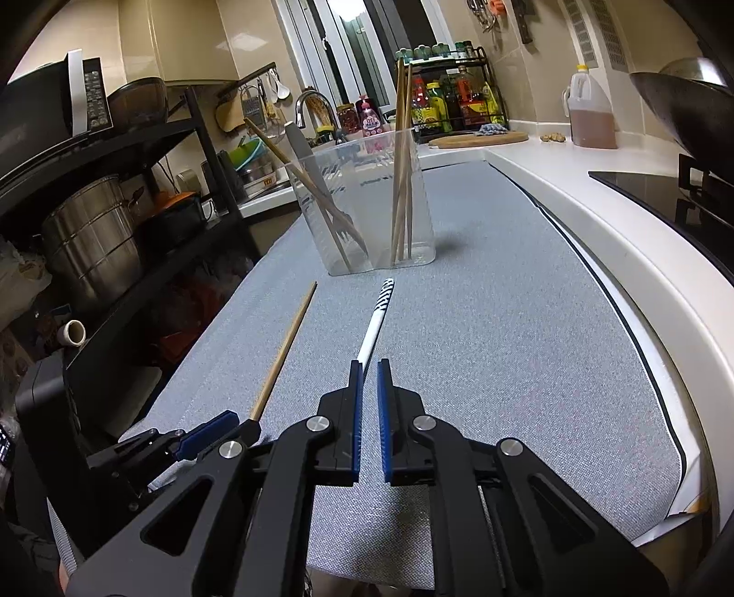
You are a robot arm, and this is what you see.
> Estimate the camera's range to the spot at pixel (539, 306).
20.8 centimetres or so.
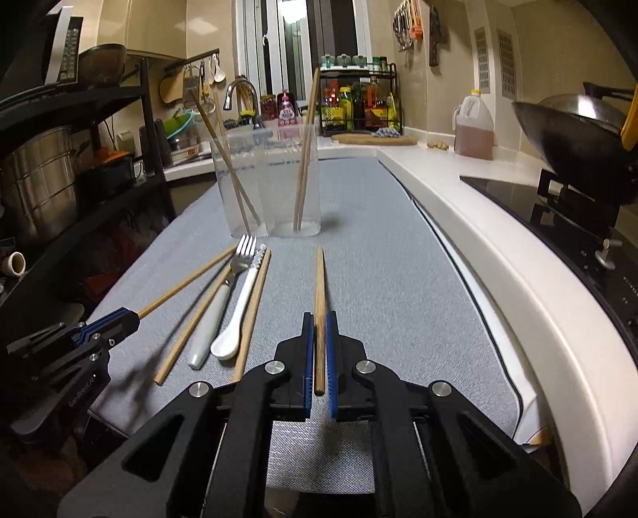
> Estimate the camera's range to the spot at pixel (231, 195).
32.5 centimetres or so.
